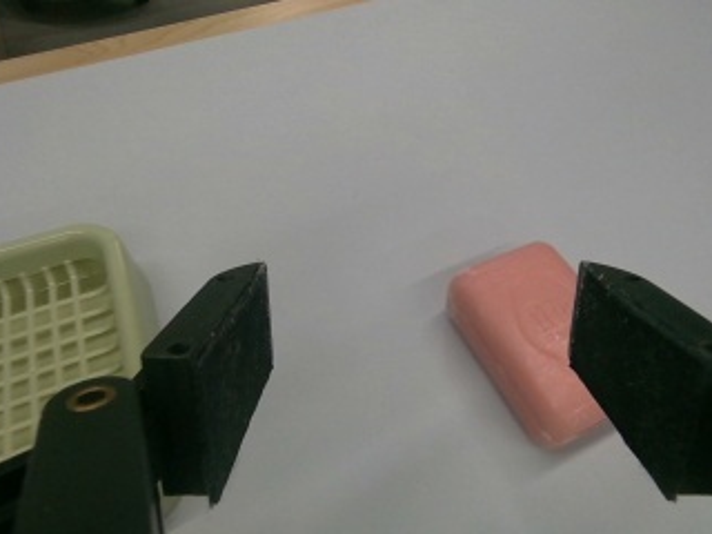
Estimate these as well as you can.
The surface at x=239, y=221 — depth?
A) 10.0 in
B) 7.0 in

A

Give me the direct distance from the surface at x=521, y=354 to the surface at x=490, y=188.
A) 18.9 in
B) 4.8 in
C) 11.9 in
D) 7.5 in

B

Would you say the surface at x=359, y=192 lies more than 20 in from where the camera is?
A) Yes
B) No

B

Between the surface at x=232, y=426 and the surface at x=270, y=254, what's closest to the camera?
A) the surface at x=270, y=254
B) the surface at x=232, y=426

B

